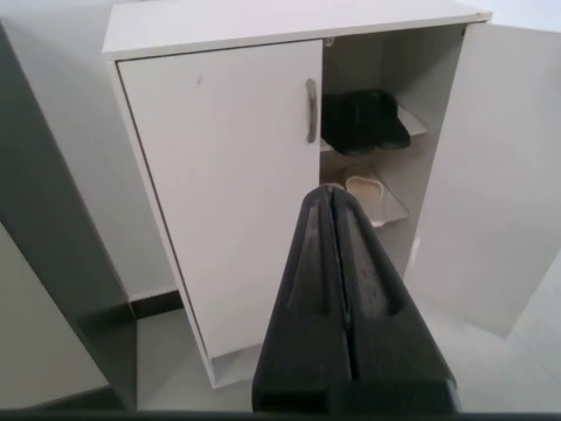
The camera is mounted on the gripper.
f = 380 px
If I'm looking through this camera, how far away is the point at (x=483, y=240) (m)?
I'd estimate 0.652 m.
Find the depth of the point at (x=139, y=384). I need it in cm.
84.9 cm from the camera.
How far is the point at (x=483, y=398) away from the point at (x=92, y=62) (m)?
Around 0.999 m.
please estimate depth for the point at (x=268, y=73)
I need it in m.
About 0.456 m.
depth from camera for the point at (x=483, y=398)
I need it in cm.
78.8 cm from the camera.
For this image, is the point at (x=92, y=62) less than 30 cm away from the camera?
No
